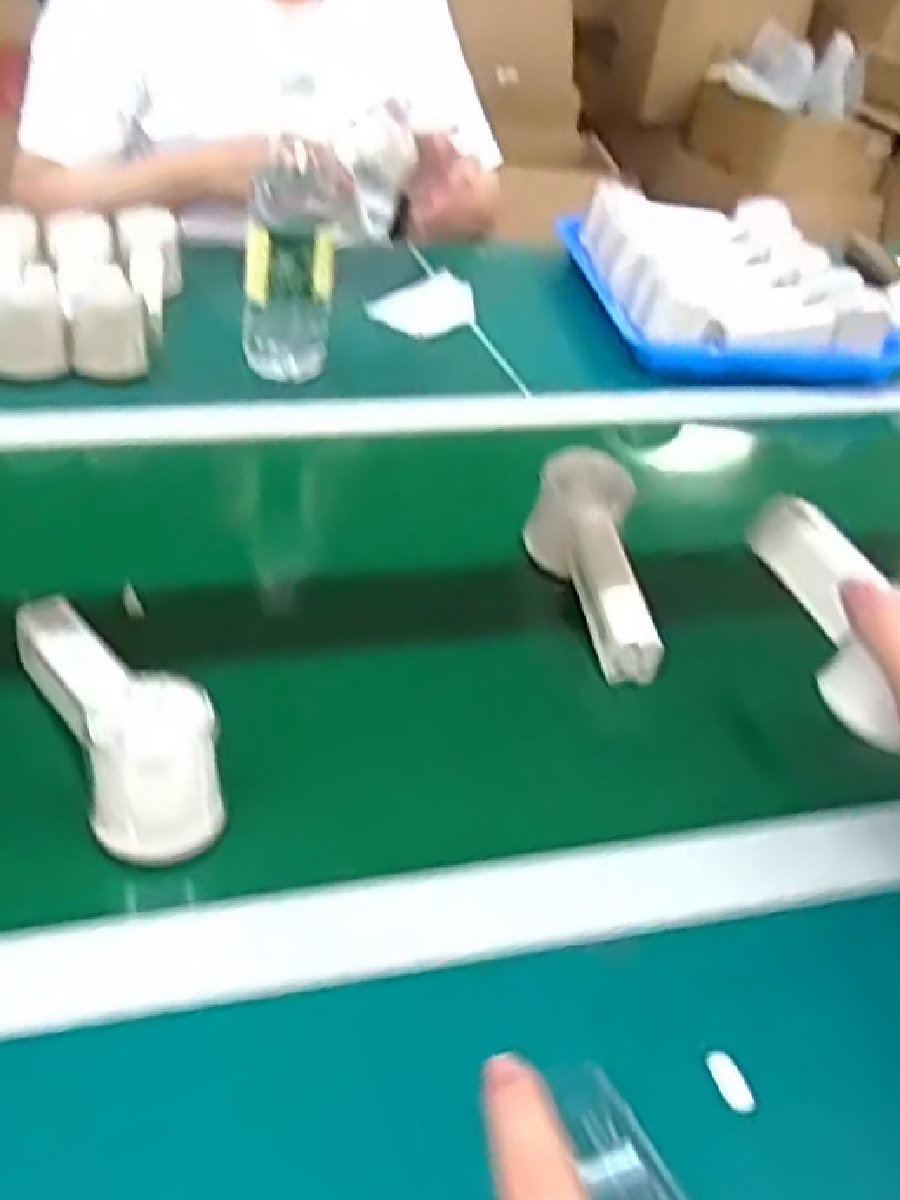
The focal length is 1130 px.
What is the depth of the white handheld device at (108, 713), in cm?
52.6
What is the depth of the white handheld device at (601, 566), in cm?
66.0
